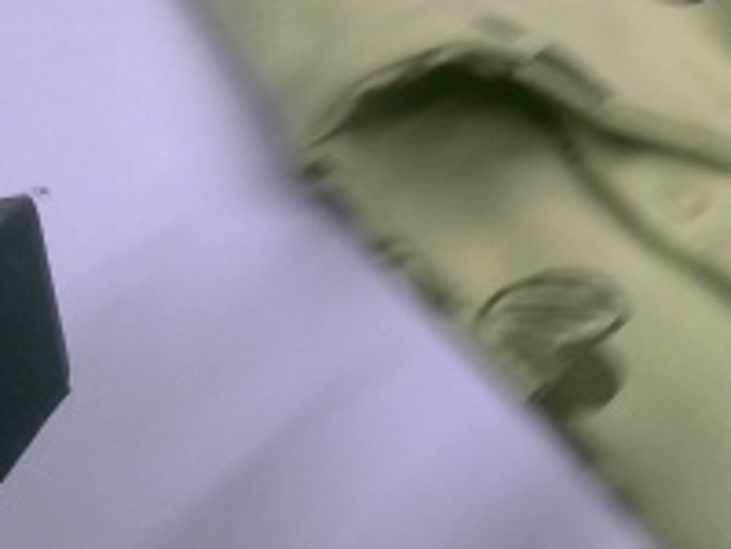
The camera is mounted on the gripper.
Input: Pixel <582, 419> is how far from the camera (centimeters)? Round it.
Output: About 13 centimeters.
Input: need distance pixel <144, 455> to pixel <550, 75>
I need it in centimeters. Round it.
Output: About 11 centimeters.
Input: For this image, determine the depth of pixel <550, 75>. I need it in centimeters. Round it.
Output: About 16 centimeters.
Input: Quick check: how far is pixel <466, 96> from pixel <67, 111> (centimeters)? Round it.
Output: About 8 centimeters.
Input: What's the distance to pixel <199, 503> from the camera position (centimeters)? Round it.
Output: About 12 centimeters.
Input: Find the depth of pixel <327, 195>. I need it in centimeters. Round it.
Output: About 15 centimeters.
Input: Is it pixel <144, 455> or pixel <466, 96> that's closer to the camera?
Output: Pixel <144, 455>.
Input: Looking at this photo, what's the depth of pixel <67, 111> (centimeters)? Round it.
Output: About 16 centimeters.
